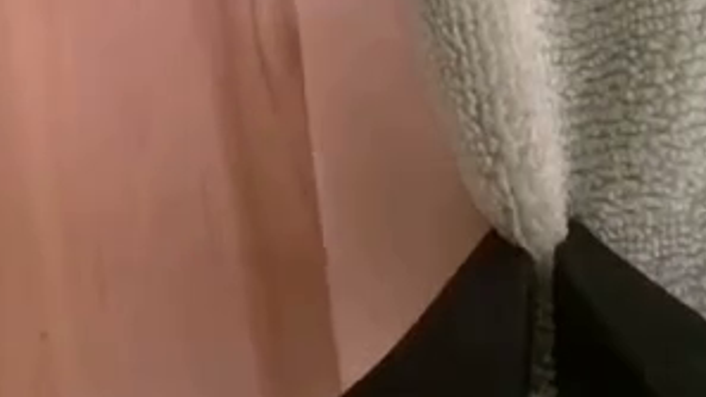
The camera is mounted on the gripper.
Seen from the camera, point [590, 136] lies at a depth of 0.099 m.
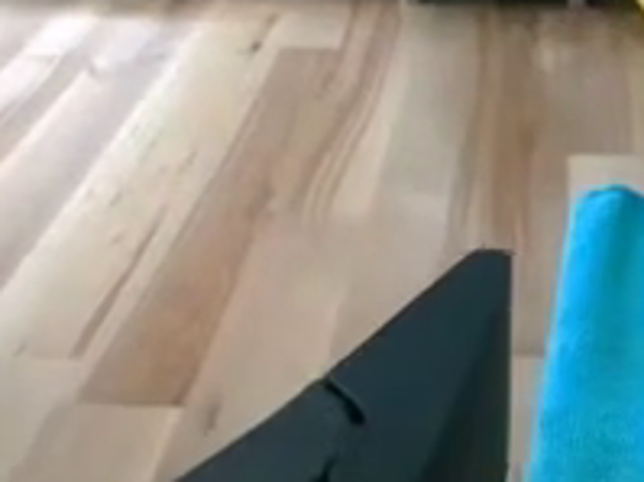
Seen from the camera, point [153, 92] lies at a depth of 0.583 m.
